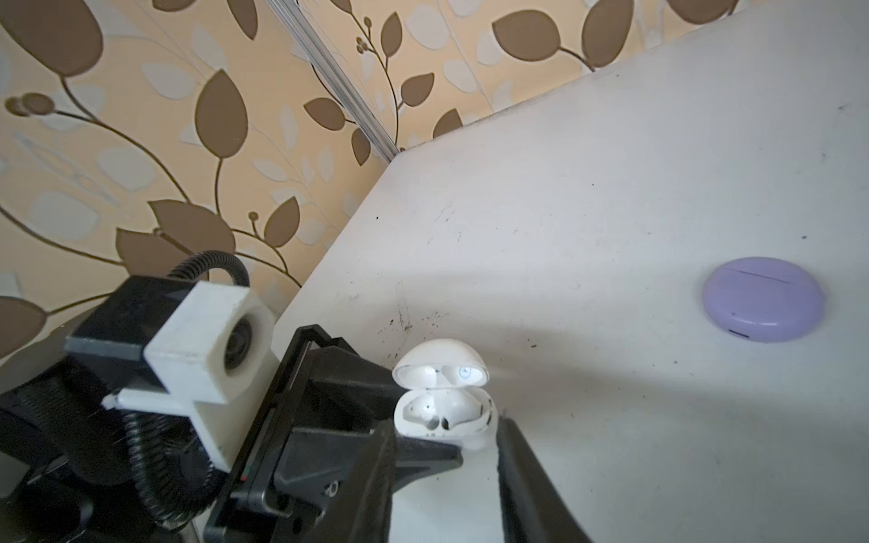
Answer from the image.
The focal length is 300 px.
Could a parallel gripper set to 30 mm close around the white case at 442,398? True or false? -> false
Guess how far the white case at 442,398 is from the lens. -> 13.8 cm
